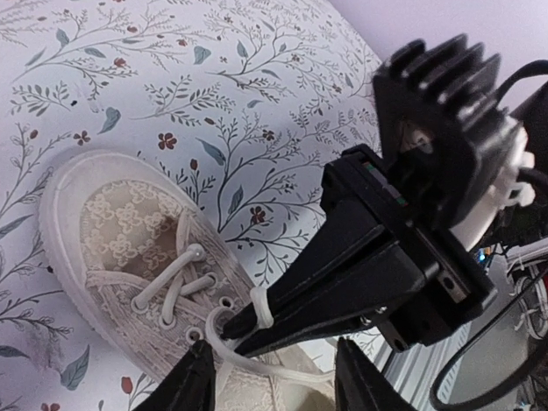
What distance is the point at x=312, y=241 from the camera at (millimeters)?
121 millimeters
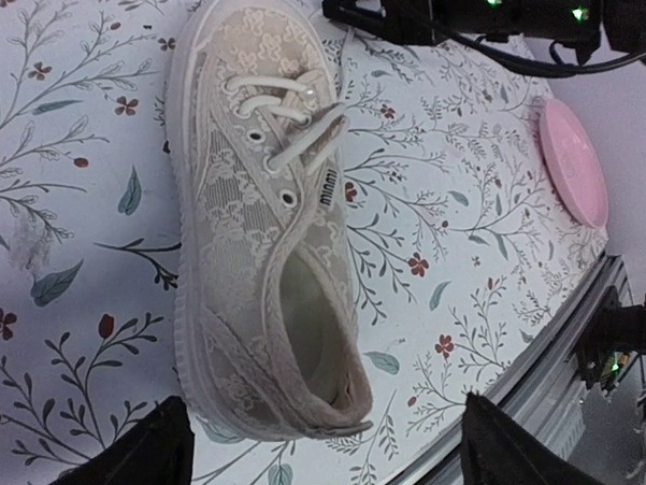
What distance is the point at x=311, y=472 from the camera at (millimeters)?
182 millimeters
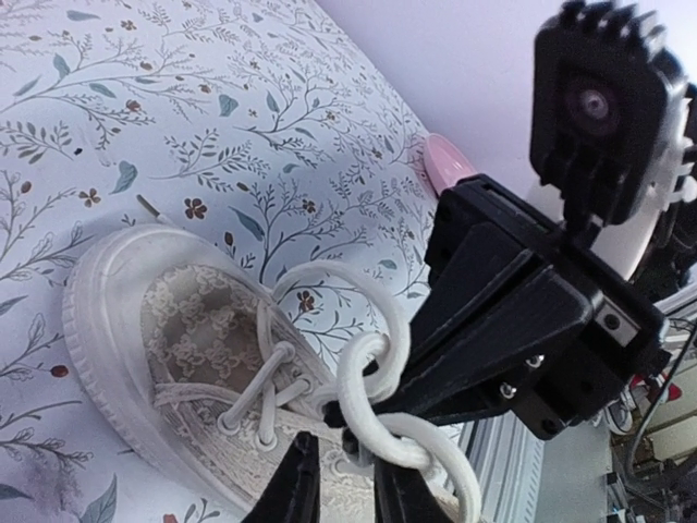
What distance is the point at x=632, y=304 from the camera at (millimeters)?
98 millimeters
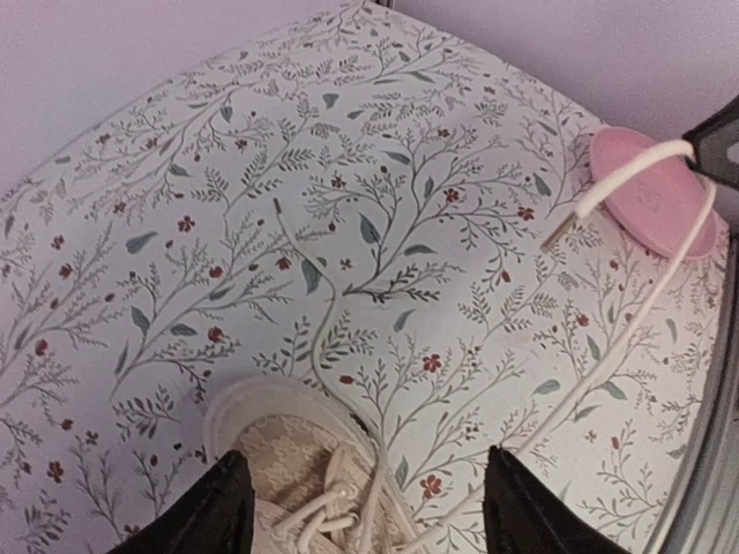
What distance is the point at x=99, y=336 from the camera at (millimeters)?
263 millimeters
